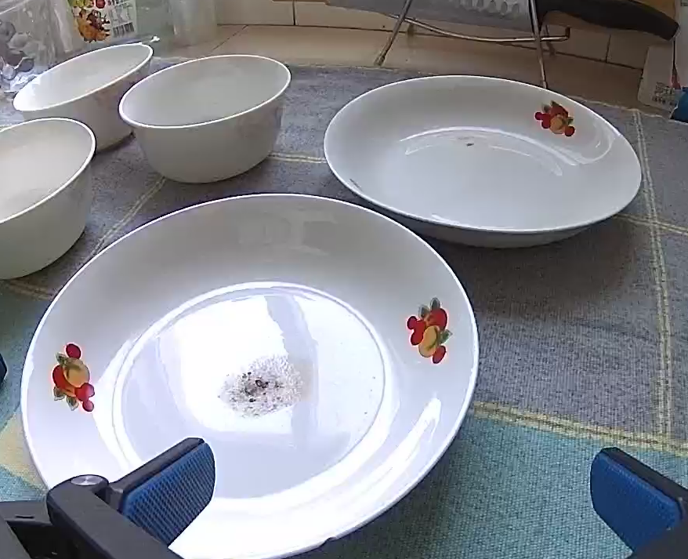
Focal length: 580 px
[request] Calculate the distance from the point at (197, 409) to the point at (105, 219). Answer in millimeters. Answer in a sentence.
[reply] A string stretched from the point at (197, 409) to the point at (105, 219) would measure 165 mm.
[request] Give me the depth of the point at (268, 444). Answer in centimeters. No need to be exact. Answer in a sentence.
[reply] The range from the camera to the point at (268, 444) is 21 cm.
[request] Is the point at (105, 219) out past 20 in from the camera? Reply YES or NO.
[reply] NO
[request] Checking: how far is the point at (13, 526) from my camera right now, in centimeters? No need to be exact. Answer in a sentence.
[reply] Seen from the camera, the point at (13, 526) lies at a depth of 8 cm.
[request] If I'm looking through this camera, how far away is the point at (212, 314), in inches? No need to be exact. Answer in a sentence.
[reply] The estimated depth of the point at (212, 314) from the camera is 10 in.
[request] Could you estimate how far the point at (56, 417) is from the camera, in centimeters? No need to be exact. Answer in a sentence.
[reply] The distance between the lens and the point at (56, 417) is 20 cm.
